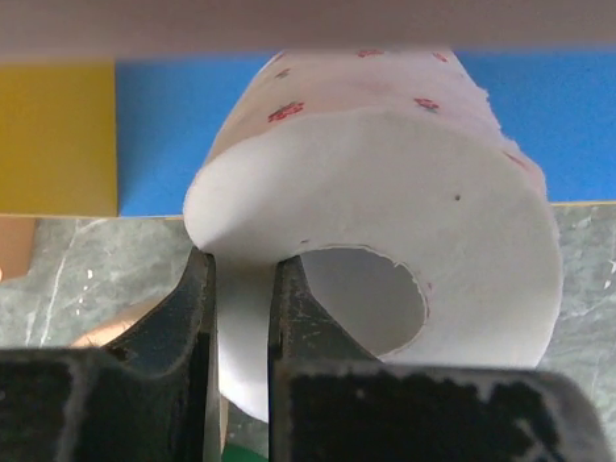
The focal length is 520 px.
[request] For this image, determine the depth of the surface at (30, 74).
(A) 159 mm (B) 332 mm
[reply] (A) 159 mm
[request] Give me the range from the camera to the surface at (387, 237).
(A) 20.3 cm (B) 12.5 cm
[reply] (B) 12.5 cm
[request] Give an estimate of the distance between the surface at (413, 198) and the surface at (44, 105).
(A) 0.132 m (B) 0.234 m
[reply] (A) 0.132 m
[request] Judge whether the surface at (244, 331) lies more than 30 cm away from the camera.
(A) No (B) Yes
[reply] (A) No
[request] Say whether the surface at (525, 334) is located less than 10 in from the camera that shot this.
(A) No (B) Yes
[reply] (B) Yes
